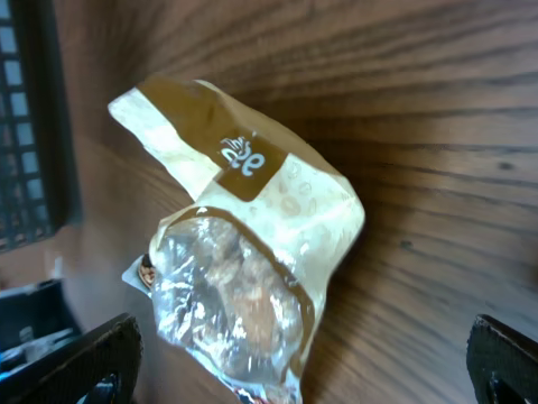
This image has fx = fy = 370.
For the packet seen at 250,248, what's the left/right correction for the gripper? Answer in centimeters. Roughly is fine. left: 2 cm
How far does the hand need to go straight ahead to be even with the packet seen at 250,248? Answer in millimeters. 42 mm
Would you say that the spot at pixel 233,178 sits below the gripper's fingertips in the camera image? no
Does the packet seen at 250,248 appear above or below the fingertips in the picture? above
